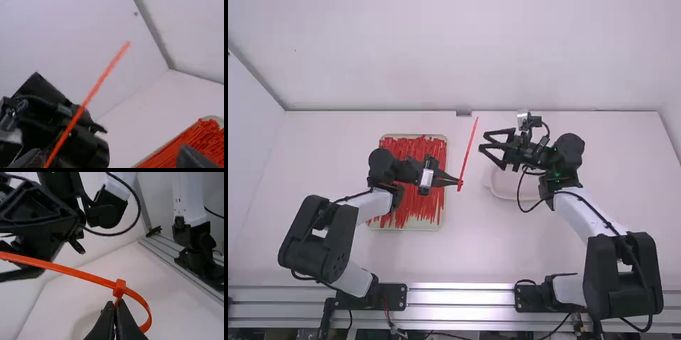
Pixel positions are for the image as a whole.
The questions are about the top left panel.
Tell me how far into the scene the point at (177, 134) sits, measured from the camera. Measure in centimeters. Around 57.0 centimeters.
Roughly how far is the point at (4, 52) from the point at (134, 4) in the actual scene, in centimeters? Roughly 56.4 centimeters in a straight line.
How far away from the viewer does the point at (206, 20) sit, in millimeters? 588 millimeters from the camera.
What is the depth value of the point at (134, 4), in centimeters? 86.6 centimeters from the camera.
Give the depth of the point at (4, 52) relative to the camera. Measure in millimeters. I'd estimate 779 millimeters.
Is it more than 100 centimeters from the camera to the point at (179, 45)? Nope
